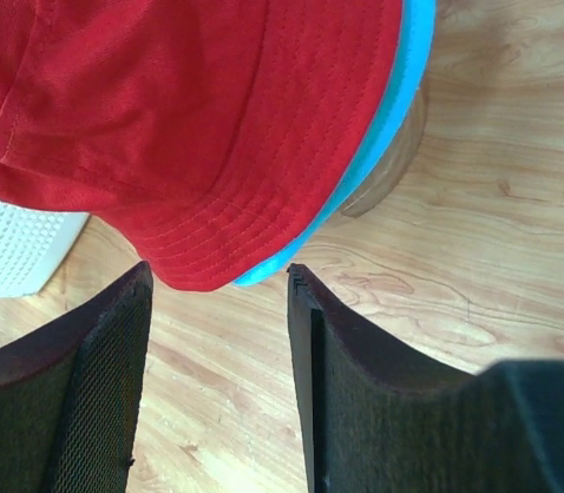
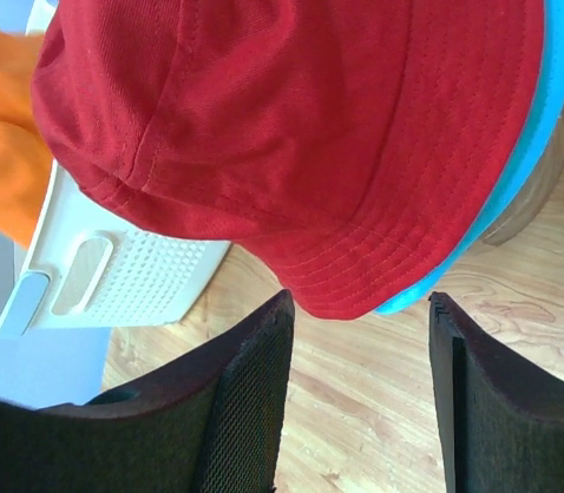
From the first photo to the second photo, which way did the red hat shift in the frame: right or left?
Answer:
right
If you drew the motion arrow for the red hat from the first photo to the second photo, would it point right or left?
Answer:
right
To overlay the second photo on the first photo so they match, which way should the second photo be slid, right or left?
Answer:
left
